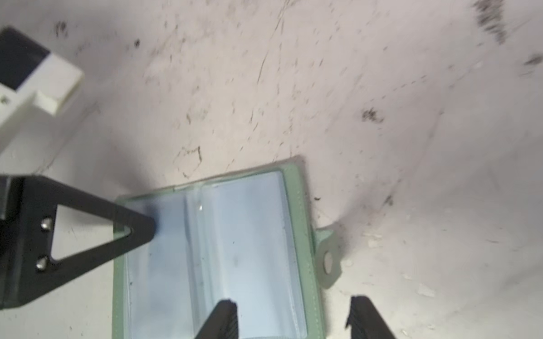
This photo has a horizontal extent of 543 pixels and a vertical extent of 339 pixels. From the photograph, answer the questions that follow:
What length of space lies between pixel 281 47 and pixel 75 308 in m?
0.258

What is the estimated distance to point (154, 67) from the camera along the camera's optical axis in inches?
9.80

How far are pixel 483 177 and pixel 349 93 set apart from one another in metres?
0.088

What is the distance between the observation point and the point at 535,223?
0.501 ft

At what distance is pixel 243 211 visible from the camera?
0.215 meters

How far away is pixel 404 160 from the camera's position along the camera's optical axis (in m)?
0.177

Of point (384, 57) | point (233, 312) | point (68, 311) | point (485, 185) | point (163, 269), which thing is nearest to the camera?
point (233, 312)

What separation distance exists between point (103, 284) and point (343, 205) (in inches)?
8.01

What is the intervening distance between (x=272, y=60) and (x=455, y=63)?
0.115 metres

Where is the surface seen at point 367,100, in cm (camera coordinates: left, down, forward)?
(-6.0, -4.0, 18.5)

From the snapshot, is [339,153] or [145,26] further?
[145,26]

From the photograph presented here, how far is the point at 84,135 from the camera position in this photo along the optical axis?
0.906ft

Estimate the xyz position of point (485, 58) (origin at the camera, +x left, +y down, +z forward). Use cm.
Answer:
(-12.1, -5.9, 16.1)

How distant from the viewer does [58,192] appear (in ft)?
0.638

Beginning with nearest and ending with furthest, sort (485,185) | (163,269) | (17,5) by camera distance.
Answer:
(485,185)
(163,269)
(17,5)

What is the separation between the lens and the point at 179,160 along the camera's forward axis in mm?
237

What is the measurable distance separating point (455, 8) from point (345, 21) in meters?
0.064

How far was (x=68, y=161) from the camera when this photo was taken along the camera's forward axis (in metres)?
0.282

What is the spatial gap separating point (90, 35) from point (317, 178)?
9.49 inches

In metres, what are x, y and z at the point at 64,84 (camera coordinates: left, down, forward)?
(0.129, -0.050, 0.196)

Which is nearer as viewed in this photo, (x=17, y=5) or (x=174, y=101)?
(x=174, y=101)

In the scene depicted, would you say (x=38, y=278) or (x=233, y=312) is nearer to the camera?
(x=233, y=312)

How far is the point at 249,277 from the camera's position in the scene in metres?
0.213
